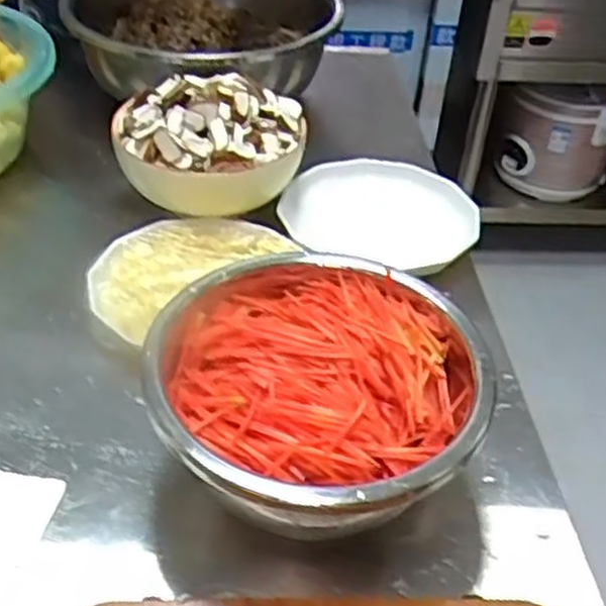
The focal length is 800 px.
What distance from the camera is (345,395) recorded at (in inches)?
20.40

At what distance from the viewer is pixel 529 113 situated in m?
1.91

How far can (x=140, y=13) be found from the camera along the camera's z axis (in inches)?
42.30

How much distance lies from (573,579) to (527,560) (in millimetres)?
31

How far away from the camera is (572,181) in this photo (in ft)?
6.73

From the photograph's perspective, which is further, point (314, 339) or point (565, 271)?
point (565, 271)

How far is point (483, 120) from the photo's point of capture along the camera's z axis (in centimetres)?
193.2

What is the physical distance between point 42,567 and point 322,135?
79.9cm

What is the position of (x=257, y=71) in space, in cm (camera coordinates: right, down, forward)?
(-5.5, -27.7, 94.7)

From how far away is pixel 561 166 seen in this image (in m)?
2.02

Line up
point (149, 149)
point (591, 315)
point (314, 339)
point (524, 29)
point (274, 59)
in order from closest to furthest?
1. point (314, 339)
2. point (149, 149)
3. point (274, 59)
4. point (524, 29)
5. point (591, 315)

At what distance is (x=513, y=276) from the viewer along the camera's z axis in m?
2.10

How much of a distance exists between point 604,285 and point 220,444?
180.9cm

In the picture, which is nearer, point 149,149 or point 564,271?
point 149,149

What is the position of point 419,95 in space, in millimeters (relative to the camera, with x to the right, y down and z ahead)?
(282, -502, 1929)

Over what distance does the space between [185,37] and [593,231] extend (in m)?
1.40

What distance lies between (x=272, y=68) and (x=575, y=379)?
1322mm

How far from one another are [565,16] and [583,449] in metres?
0.97

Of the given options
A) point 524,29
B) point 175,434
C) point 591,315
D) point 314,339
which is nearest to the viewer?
point 175,434

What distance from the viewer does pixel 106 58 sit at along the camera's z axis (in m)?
0.94

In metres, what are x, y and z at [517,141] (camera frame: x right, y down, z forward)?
(0.532, -0.400, 1.985)

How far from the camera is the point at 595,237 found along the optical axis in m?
2.13
